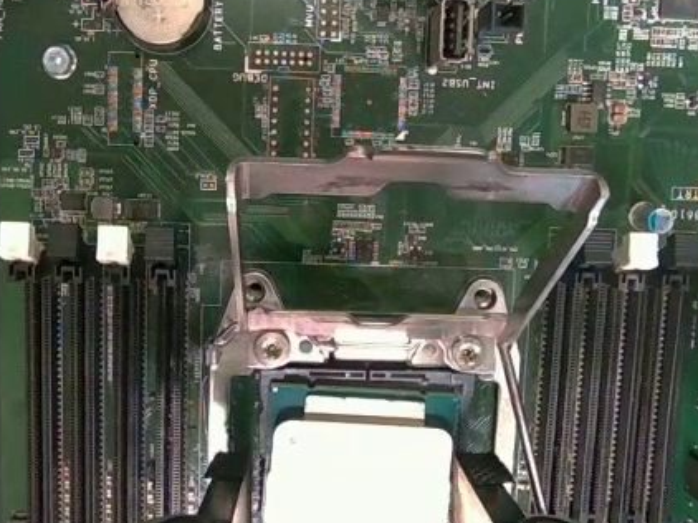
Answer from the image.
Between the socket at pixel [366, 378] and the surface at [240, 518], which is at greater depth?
The socket at pixel [366, 378] is further.
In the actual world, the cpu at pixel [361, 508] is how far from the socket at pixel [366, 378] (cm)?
Around 3.1 cm, point to point.
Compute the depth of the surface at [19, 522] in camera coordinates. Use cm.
Roughly 16.3 cm.
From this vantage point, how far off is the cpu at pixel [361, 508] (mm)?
I'd say 159 mm.
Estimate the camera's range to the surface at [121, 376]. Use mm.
That's 158 mm.
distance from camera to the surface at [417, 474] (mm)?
I'd say 158 mm.
